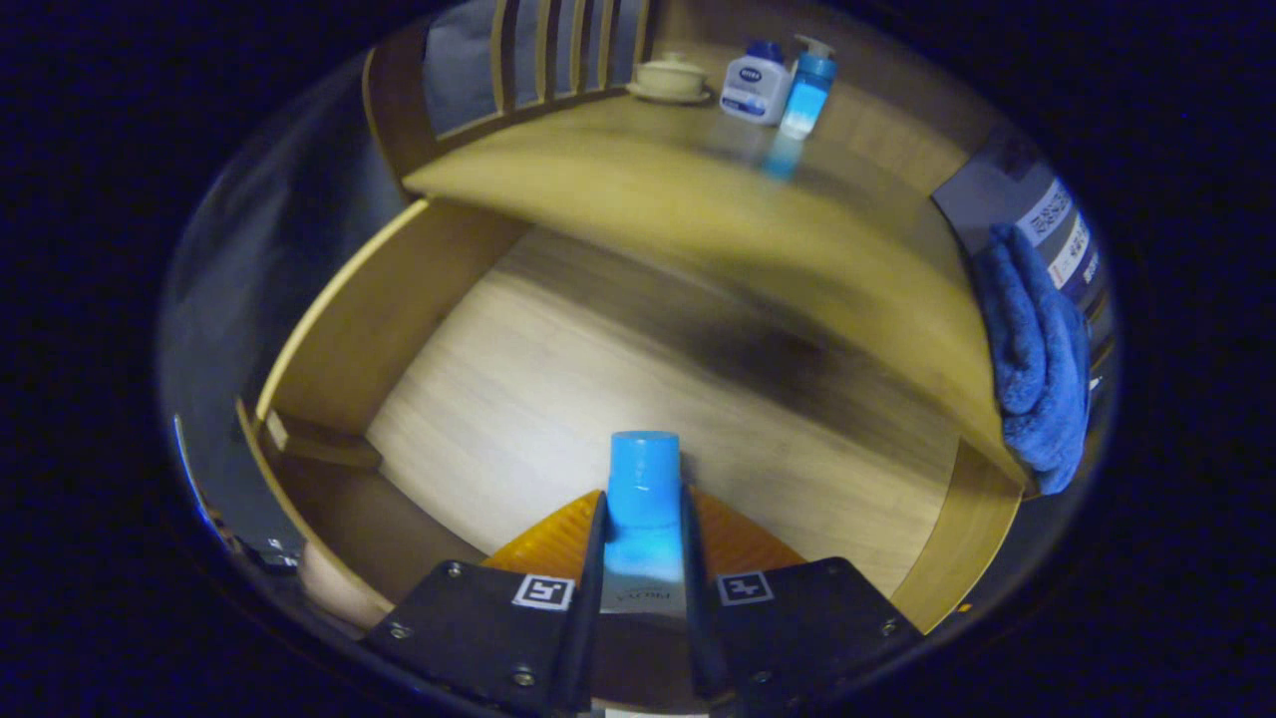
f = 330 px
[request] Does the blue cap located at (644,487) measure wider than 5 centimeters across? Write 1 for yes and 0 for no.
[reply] 0
